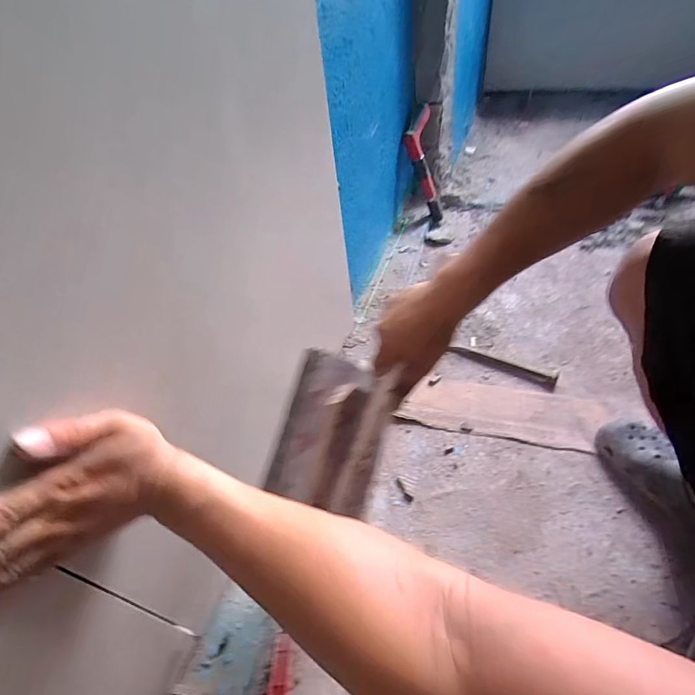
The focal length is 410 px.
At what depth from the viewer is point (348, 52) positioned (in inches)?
26.24

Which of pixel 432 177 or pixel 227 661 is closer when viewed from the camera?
pixel 227 661

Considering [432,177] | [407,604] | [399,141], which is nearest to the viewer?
[407,604]

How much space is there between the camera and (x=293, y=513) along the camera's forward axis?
30.9cm

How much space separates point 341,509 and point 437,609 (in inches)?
9.86

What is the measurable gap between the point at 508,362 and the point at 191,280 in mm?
717

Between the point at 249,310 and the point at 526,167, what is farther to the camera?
the point at 526,167

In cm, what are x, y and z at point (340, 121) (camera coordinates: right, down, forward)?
(-1.2, -37.7, 68.5)

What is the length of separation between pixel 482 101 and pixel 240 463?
5.644 feet

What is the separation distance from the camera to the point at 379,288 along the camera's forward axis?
1005 millimetres

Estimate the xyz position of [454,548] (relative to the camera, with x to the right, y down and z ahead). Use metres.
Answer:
(0.161, 0.301, 0.615)

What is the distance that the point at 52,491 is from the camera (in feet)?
0.89

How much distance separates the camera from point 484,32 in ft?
4.76

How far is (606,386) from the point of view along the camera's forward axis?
78.9cm

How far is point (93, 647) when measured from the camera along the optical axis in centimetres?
47.2

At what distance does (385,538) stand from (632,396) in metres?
0.69

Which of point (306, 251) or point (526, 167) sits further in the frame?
point (526, 167)

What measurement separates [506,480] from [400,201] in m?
0.82

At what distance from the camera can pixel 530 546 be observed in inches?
23.85

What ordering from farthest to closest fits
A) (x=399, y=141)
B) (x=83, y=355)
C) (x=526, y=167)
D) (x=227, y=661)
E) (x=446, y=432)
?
(x=526, y=167)
(x=399, y=141)
(x=83, y=355)
(x=446, y=432)
(x=227, y=661)

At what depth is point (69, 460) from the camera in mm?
280

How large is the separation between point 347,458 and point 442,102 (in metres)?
1.10

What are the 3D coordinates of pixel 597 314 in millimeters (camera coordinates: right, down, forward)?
(567, -76, 932)
